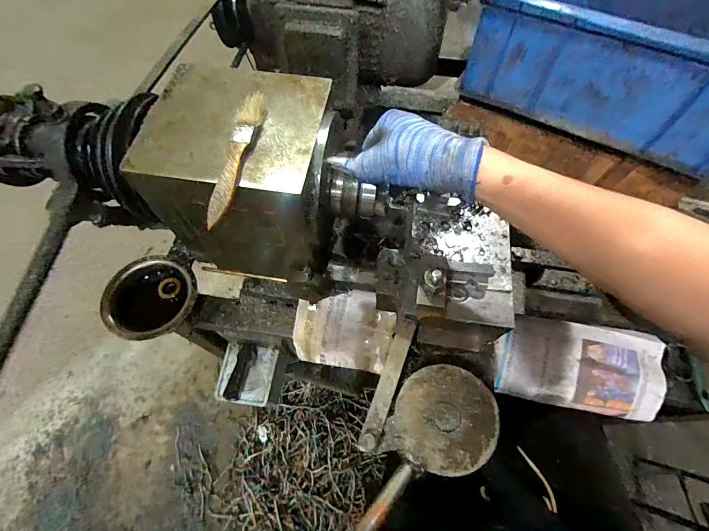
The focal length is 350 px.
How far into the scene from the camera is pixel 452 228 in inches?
15.87

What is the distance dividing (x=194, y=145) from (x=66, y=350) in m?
1.505

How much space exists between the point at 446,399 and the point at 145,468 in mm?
1225

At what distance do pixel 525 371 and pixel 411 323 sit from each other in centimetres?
25.2

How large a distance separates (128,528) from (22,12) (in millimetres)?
1574

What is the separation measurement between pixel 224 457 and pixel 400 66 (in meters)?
1.214

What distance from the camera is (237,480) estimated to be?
1.080 m

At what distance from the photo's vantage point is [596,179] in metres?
0.537

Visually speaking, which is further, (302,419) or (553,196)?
(302,419)

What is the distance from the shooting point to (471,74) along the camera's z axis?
0.506 m

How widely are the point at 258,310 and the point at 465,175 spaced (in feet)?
1.378

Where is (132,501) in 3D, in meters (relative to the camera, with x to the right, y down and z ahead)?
(-0.693, 0.736, 1.083)

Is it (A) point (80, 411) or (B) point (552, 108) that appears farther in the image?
(A) point (80, 411)

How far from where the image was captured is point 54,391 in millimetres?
1285

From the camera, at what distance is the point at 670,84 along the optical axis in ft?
1.316

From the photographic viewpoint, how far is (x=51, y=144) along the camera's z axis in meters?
0.386

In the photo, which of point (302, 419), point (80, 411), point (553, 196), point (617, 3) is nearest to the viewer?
point (553, 196)

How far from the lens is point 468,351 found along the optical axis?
0.389 metres

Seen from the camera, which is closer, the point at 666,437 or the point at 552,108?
the point at 552,108

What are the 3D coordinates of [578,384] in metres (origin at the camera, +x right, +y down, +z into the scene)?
(0.325, 0.172, 0.504)

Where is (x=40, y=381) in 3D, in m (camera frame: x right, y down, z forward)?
(-1.125, 0.416, 1.247)

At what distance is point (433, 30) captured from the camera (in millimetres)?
525

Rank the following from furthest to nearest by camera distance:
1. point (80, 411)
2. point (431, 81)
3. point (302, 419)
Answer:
point (80, 411) > point (302, 419) > point (431, 81)
